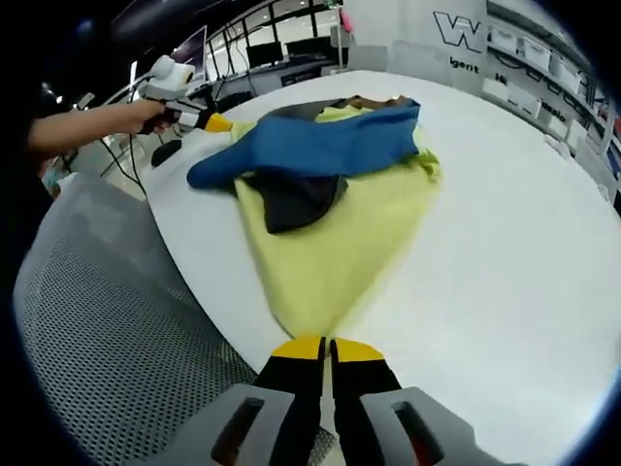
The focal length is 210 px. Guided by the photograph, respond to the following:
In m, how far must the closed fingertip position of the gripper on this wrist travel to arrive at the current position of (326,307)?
0.02

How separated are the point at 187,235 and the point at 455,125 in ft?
1.69

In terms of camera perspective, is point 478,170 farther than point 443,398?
Yes

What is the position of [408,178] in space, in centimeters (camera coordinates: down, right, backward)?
(-7.1, 9.5, -20.4)

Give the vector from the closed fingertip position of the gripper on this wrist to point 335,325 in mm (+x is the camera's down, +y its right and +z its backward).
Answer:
(-1, -2, 0)

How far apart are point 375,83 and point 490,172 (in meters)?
0.60

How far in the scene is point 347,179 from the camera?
0.682ft

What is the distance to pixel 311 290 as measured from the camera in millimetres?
143

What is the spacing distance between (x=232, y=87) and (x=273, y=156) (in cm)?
295.3

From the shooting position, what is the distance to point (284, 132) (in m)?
0.22

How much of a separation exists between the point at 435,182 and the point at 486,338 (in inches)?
6.83

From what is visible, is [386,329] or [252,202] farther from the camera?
[252,202]

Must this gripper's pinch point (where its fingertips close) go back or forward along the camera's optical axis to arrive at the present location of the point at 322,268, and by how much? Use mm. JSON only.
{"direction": "forward", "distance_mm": 24}

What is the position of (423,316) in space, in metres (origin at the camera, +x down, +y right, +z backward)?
(0.052, 0.071, -0.124)

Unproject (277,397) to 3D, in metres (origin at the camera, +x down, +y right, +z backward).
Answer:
(0.051, -0.014, -0.052)

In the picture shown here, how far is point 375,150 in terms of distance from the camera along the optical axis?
0.723 feet

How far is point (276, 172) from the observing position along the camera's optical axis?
19.9cm

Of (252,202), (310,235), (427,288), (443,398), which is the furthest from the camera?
(252,202)

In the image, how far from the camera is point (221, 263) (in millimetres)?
170

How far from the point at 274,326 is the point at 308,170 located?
148 millimetres

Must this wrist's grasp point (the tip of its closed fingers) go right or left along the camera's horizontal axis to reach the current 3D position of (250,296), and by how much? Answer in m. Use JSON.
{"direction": "left", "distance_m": 0.066}

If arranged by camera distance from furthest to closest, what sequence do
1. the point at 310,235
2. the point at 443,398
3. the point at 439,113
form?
the point at 439,113, the point at 310,235, the point at 443,398

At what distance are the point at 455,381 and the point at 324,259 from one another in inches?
5.30

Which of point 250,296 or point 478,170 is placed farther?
point 478,170

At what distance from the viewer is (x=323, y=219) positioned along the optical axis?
0.584ft

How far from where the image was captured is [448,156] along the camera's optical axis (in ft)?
0.79

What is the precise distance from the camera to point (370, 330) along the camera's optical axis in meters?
0.12
